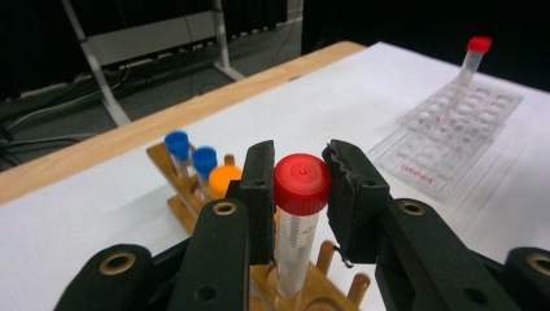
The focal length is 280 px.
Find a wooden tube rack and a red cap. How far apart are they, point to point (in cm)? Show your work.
Wooden tube rack: at (319, 297), depth ≈ 15.4 cm
Red cap: at (302, 174), depth ≈ 8.5 cm
Offset across the image ≈ 7.4 cm
Depth offset = 15.4 − 8.5 = 6.9 cm
Straight-line distance = √(offset across the image² + depth offset²) = √(7.4² + 6.9²) = 10.1 cm
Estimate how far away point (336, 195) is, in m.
0.085
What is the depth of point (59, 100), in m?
1.655
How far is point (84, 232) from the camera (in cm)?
28.5
